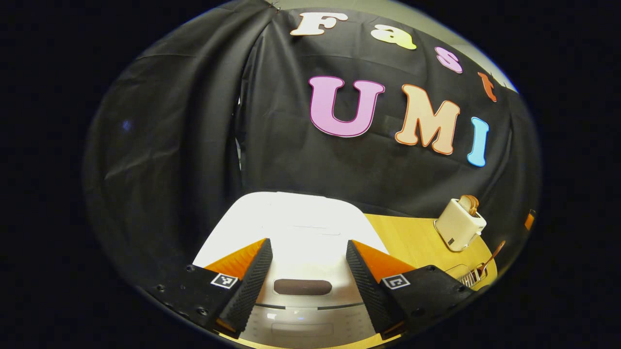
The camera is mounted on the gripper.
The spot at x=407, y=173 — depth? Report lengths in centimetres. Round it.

59 centimetres

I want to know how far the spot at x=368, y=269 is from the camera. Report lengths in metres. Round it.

0.09 metres

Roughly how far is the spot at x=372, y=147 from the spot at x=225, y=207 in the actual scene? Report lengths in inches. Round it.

29 inches

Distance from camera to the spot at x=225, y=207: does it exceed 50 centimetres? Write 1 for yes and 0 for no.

1

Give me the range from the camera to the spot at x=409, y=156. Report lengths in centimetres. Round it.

55 centimetres

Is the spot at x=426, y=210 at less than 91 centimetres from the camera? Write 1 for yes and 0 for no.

1

